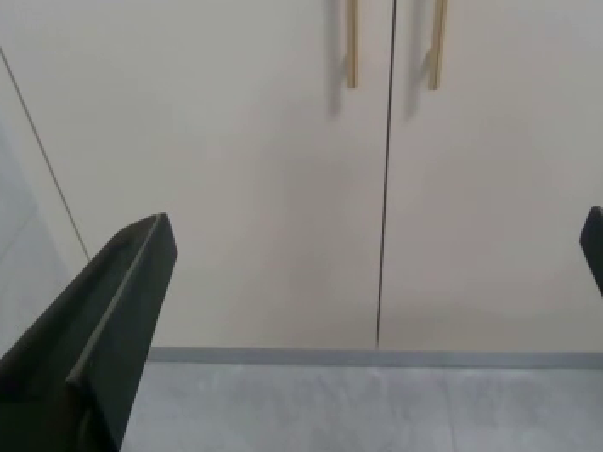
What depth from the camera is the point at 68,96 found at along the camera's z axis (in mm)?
567

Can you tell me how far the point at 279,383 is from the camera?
2.918ft

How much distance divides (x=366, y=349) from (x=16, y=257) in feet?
1.549

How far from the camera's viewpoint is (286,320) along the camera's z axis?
0.779 m

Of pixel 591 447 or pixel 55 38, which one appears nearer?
pixel 55 38

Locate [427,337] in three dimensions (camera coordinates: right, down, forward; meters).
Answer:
(0.182, 0.161, 0.790)

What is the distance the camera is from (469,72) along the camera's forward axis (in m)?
0.523

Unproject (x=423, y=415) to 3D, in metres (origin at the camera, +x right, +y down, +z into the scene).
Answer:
(0.187, 0.291, 0.830)

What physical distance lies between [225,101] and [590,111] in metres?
0.362

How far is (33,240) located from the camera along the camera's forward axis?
64.5 centimetres

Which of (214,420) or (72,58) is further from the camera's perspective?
(214,420)

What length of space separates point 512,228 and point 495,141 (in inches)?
5.03

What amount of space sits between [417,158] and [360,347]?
33.7 centimetres

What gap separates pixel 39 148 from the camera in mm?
607

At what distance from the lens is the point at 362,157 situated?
59.4 cm

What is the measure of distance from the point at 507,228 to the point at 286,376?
438 mm

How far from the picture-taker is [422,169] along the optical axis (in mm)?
598

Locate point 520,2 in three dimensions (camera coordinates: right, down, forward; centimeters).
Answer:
(19.0, -19.3, 47.8)

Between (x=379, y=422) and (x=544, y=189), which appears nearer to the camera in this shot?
(x=544, y=189)

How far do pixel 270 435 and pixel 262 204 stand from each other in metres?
0.382

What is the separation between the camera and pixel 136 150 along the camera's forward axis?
0.605 meters
